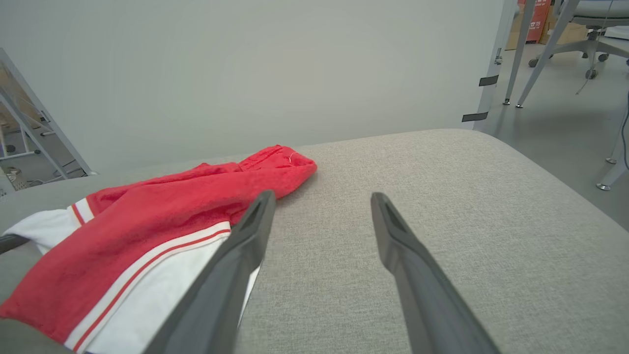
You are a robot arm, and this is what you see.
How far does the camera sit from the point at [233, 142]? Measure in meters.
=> 0.682m
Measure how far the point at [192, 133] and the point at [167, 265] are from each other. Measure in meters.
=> 0.517m
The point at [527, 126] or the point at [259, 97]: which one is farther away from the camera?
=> the point at [527, 126]
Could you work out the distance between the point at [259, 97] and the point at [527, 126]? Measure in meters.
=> 1.371m
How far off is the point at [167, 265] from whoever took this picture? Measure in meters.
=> 0.235m
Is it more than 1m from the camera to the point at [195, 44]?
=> no
